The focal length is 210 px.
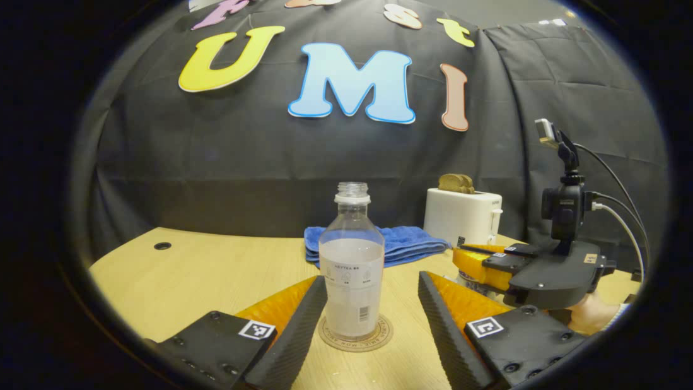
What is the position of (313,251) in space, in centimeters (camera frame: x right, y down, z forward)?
(-6.6, 12.6, 38.1)

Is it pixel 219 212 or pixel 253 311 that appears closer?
pixel 253 311

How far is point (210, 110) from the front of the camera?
0.445m

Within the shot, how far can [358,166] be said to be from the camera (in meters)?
0.519

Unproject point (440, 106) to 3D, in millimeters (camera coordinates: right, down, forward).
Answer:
(291, -320, 529)

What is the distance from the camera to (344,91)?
474 mm

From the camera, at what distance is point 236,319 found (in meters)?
0.064

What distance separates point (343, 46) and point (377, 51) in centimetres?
10.7

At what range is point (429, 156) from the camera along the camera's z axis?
543mm

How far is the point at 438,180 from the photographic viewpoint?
550mm

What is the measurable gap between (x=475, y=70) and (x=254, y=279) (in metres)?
1.016

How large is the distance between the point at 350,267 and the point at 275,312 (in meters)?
0.078

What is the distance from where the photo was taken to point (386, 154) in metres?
0.527

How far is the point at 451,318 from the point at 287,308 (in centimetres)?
8.3

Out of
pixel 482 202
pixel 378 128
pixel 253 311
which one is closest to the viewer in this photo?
pixel 253 311

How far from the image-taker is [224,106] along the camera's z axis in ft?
1.483

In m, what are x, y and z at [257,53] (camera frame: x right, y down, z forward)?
(-0.290, -0.482, 0.426)

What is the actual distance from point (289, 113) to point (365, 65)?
274mm

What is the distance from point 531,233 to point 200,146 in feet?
3.628

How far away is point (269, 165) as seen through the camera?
0.490m

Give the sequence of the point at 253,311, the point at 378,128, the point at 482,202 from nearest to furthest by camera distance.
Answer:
1. the point at 253,311
2. the point at 482,202
3. the point at 378,128

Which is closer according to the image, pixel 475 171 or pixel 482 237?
pixel 482 237

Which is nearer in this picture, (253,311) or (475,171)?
(253,311)
